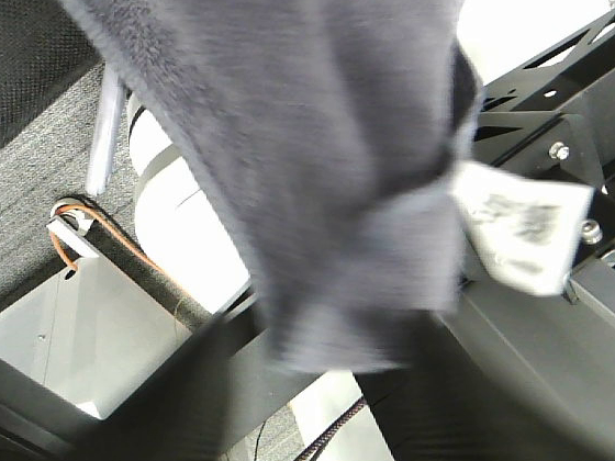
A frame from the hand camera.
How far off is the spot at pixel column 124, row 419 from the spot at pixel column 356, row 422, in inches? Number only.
14.5
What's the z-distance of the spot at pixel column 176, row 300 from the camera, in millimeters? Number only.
1206
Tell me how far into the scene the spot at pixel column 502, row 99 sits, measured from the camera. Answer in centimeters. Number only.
43.2
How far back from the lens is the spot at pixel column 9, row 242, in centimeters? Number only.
105.3
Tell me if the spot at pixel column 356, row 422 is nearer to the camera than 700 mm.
Yes.
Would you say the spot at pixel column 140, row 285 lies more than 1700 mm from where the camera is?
No.
